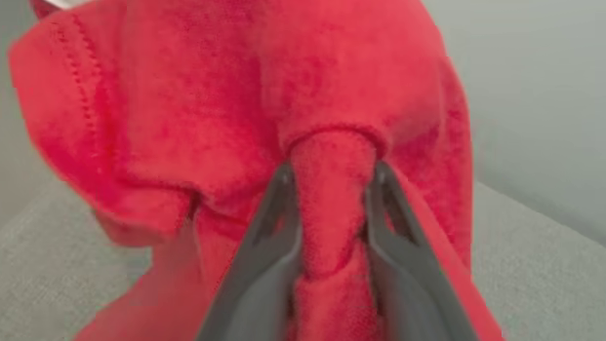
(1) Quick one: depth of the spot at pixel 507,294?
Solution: 330 mm.
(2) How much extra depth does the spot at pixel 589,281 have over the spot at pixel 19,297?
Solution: 61 mm.
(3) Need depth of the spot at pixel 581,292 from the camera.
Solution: 344 mm.
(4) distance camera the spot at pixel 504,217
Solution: 376 mm.
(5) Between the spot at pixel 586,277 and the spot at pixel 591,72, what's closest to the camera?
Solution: The spot at pixel 586,277.
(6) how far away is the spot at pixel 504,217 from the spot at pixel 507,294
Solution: 70 mm.
